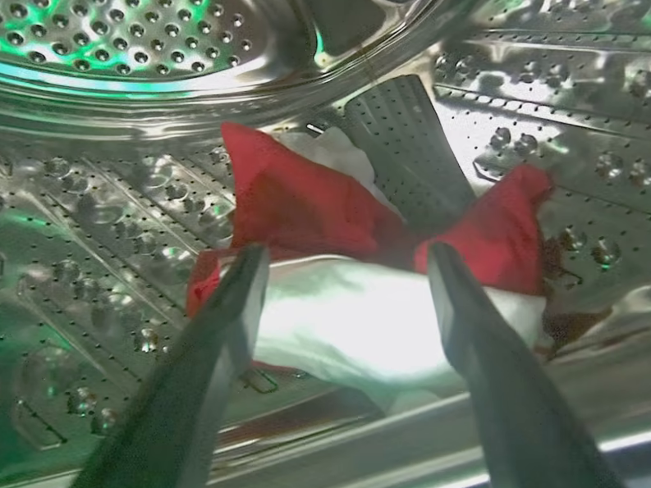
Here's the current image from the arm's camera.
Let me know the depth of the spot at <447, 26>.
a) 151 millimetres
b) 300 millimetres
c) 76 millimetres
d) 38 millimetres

b) 300 millimetres

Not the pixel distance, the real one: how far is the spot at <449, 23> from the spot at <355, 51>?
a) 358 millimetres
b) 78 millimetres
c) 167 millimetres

b) 78 millimetres

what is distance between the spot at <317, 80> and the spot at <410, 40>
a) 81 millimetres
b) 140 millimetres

a) 81 millimetres

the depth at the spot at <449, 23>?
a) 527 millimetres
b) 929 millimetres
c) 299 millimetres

c) 299 millimetres

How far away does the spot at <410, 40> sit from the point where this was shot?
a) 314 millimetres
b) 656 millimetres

a) 314 millimetres

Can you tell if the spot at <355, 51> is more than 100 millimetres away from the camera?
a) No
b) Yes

b) Yes

